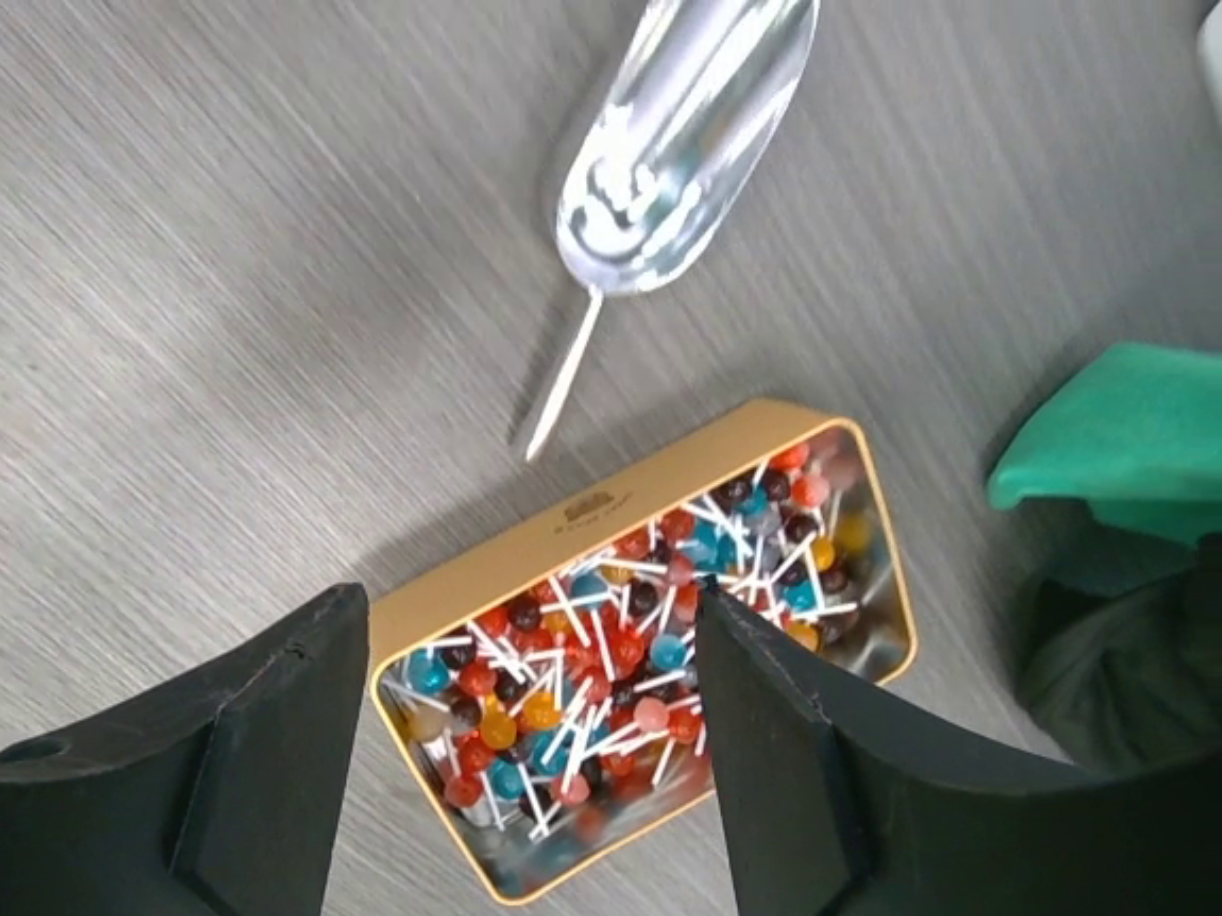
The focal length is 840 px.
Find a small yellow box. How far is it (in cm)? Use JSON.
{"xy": [521, 866], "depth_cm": 31.4}
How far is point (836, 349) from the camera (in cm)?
33.7
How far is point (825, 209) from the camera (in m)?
0.319
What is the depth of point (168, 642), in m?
0.287
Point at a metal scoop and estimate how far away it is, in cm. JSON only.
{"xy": [700, 94], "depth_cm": 26.5}
